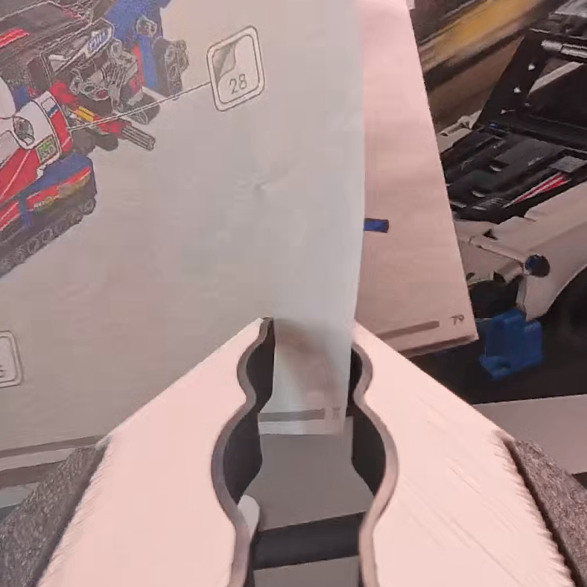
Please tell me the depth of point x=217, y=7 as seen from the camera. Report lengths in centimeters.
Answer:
17 centimeters.
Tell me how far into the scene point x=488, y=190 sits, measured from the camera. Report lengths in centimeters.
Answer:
31 centimeters.
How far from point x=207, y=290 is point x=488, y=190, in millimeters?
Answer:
193 millimeters.
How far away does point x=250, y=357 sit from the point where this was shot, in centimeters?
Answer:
12 centimeters.
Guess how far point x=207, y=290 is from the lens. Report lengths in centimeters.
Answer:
16 centimeters.
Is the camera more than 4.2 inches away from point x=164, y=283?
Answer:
Yes.
